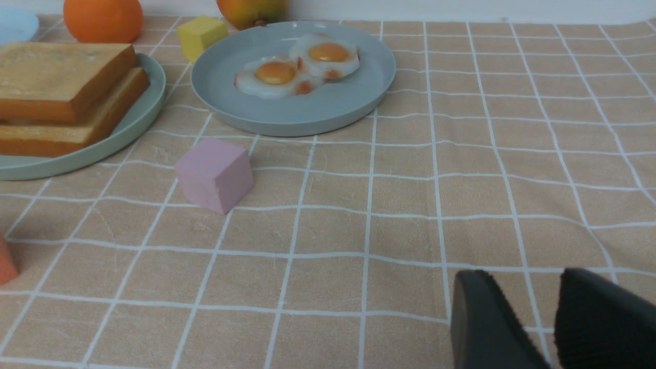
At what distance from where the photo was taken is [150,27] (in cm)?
54.7

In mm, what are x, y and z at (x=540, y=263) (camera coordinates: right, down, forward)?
(120, 42, 277)

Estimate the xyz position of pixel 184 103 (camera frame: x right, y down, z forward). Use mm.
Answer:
(-139, -81, 423)

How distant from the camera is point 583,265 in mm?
274

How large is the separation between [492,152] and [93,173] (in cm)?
30.4

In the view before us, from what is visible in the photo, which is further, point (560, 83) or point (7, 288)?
point (560, 83)

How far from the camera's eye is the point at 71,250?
297 millimetres

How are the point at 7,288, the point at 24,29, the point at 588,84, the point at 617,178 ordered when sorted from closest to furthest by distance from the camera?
the point at 7,288 → the point at 617,178 → the point at 588,84 → the point at 24,29

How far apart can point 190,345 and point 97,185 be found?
0.16 meters

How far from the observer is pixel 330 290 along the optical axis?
10.55 inches

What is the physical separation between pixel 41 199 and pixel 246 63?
22.3cm

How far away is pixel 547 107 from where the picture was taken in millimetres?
402

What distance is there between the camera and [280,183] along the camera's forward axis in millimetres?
337

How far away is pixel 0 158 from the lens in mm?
365

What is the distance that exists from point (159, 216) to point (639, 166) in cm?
34.4

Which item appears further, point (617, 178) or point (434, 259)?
point (617, 178)

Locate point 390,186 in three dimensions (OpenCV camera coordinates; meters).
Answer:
(0.037, -0.004, 0.332)

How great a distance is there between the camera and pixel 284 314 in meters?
0.26

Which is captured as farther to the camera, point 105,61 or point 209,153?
point 105,61

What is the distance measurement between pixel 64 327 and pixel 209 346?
8.4 cm

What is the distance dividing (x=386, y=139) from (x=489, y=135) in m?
0.08

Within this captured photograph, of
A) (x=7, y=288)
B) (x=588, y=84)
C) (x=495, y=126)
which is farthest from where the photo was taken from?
(x=588, y=84)

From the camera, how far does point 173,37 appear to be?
52.6cm
